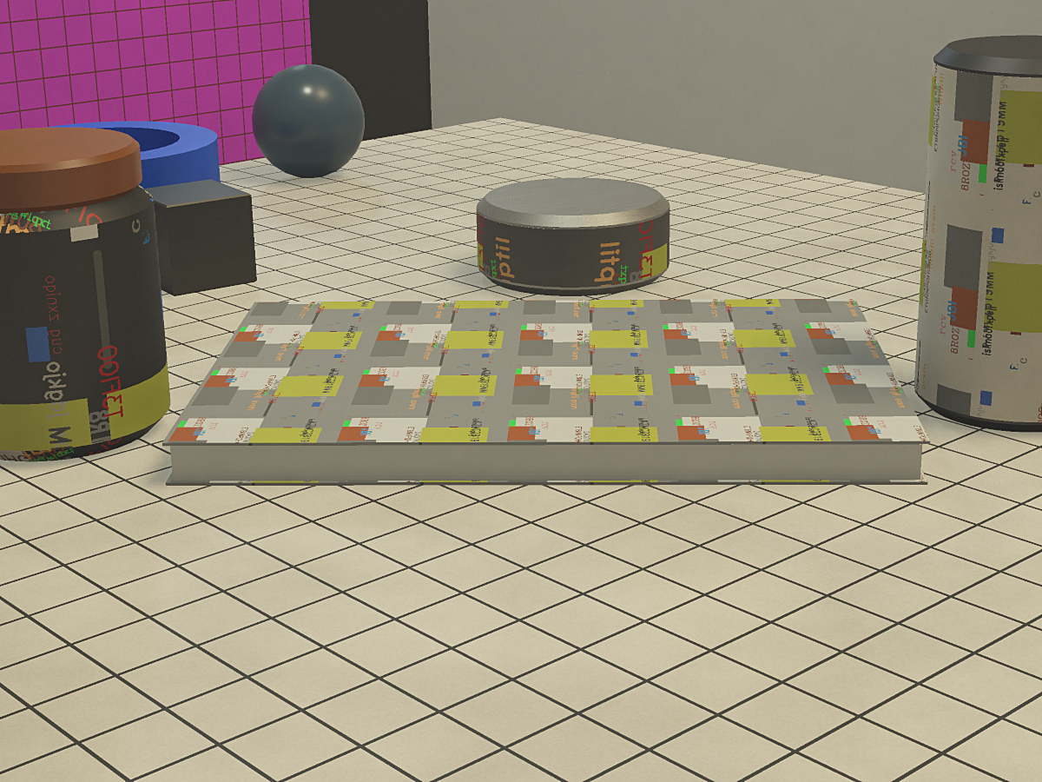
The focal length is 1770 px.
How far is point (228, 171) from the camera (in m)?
1.013
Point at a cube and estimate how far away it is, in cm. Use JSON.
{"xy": [203, 236], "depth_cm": 75.9}
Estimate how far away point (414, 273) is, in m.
0.790
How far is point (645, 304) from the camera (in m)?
0.684
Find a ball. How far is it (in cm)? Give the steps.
Pixel: (307, 121)
Edges: (308, 64), (308, 177)
Span in pixels = 177 - 64 = 113 px
Actual span: about 6.1 cm
Distance = focal length * actual span / span in pixels = 1770 * 6.1 / 113 = 95.5 cm
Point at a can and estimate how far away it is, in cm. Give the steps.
Pixel: (573, 236)
Edges: (477, 237), (669, 237)
Span in pixels = 669 - 477 = 192 px
Actual span: about 8.3 cm
Distance = focal length * actual span / span in pixels = 1770 * 8.3 / 192 = 76.5 cm
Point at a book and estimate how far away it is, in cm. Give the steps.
Pixel: (550, 396)
Edges: (194, 393), (903, 391)
Span in pixels = sqrt((903 - 194)^2 + (393 - 391)^2) = 709 px
Actual span: about 23.5 cm
Distance = focal length * actual span / span in pixels = 1770 * 23.5 / 709 = 58.7 cm
